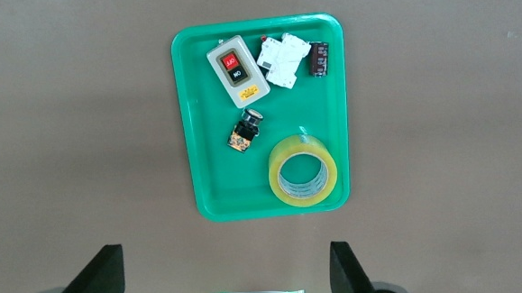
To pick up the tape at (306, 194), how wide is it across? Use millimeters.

110 mm

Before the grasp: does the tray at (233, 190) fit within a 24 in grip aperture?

yep

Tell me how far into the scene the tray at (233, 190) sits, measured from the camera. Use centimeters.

62.9 cm

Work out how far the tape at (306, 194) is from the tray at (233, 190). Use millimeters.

133 mm

